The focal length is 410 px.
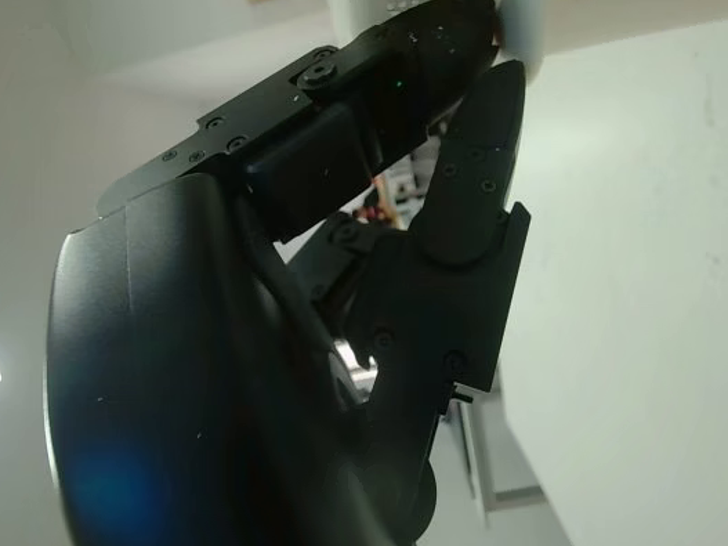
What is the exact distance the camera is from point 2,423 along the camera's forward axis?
2289mm

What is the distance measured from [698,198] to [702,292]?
5.1cm

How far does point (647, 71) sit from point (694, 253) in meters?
0.101

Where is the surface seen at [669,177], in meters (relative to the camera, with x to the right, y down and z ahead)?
(0.166, -0.052, 0.224)

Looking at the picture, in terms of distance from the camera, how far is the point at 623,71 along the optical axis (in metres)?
0.245

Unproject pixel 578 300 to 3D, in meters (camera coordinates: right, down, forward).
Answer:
(0.205, 0.027, 0.391)

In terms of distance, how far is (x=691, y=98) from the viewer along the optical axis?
195 mm

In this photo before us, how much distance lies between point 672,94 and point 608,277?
15.2 centimetres

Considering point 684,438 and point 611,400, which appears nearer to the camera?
point 684,438

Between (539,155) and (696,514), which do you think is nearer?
(696,514)

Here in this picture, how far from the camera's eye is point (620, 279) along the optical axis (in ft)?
0.994

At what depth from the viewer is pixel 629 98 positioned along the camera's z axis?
0.805ft

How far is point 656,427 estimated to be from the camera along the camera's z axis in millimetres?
297

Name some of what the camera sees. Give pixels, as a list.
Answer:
- lever knob [522, 4]

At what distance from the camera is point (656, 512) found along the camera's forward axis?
1.064 feet

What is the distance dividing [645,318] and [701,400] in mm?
61

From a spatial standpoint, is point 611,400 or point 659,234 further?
point 611,400

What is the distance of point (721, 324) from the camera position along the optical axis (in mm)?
208
